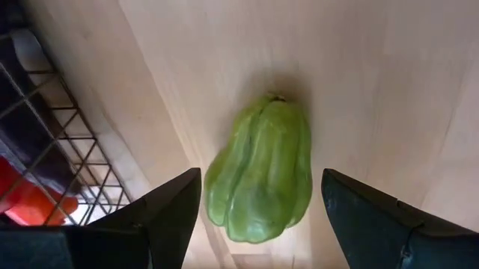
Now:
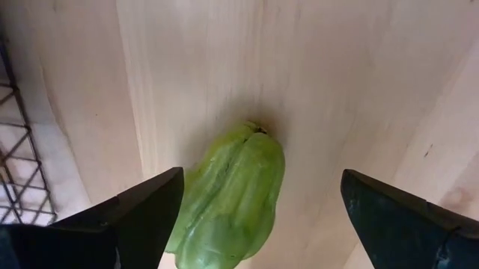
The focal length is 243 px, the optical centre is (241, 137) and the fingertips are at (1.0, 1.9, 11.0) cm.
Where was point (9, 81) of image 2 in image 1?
[72, 104]
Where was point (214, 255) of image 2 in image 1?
[256, 223]
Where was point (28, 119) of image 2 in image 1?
[93, 132]
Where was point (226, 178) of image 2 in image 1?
[251, 149]
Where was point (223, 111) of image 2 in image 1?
[242, 90]
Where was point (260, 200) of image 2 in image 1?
[289, 166]
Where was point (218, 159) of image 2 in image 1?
[241, 134]
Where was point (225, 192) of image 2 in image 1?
[253, 163]
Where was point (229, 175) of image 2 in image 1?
[254, 146]
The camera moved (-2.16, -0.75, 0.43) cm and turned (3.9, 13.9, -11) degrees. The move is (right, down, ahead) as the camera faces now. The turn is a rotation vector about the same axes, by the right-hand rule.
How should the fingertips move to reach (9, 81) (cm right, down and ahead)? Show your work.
Same point in image 1: (72, 104)
Lens distortion: small
With the camera's turn undone = (72, 104) rotated by (-3.9, -13.9, 11) degrees = (-21, 70)
Shift in x = -21 - 9 = -30 px
Pixels from centre = -21 - 241 = -262 px
Depth = (focal length × move right - pixels from centre × move ahead) / shift = (243 × (-2.16) - (-262) × 0.43) / (-30) = (-524.88 - (-112.66)) / (-30) = -412.22 / (-30) = 13.7 cm
Right of the camera ≈ -13.3 cm
Down from the camera ≈ -3.2 cm
Offset = (right, down, depth) - fingertips = (-13.3, -3.2, 13.7) - (1.0, 1.9, 11.0) = (-14.3, -5.1, 2.7) cm
Is that point where the fingertips would close? no
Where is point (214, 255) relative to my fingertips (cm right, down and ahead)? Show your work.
Same point in image 1: (256, 223)
Lens distortion: small
With the camera's turn undone = (256, 223) rotated by (-3.9, -13.9, 11) degrees = (177, 240)
Shift in x = 177 - 214 = -37 px
Pixels from centre = 177 - 241 = -64 px
Depth = (focal length × move right - pixels from centre × move ahead) / shift = (243 × (-2.16) - (-64) × 0.43) / (-37) = (-524.88 - (-27.52)) / (-37) = -497.36 / (-37) = 13.4 cm
Right of the camera = (x - centre x) × depth / focal length = (214 - 241) × 13.4 / 243 = -1.5 cm
Down from the camera = (y - centre y) × depth / focal length = (255 - 137) × 13.4 / 243 = 6.5 cm
Offset = (right, down, depth) - fingertips = (-1.5, 6.5, 13.4) - (1.0, 1.9, 11.0) = (-2.5, 4.6, 2.4) cm
Is that point where the fingertips would close? no
